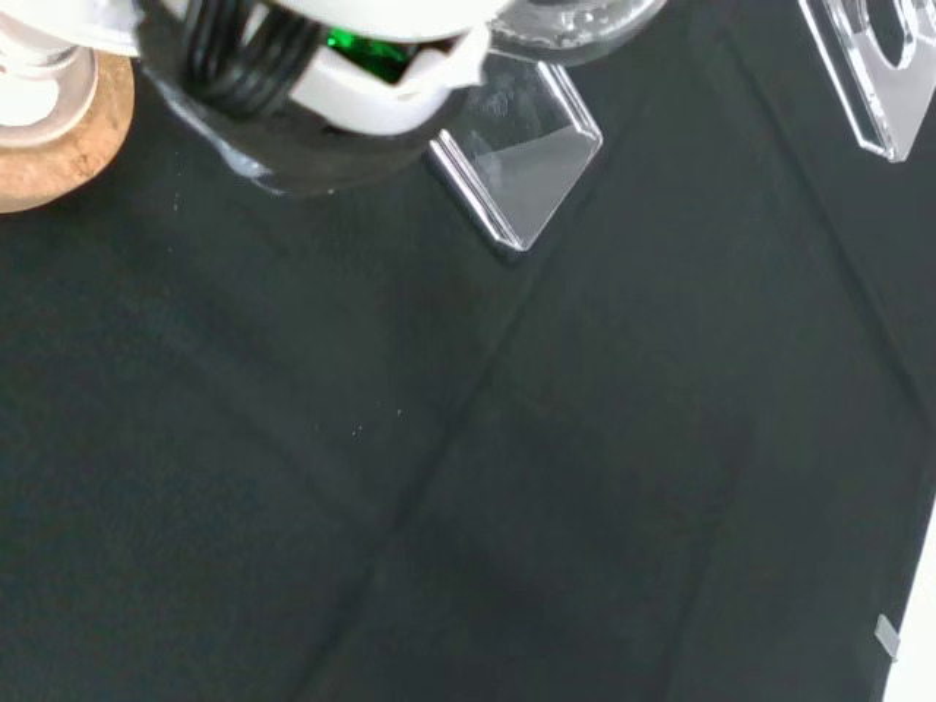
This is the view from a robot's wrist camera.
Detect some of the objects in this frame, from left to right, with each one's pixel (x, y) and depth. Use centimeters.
1. round wooden base: [29, 177]; 26.8 cm
2. clear plastic container: [47, 84]; 25.3 cm
3. clear acrylic stand: [524, 138]; 45.2 cm
4. clear acrylic stand: [887, 103]; 30.9 cm

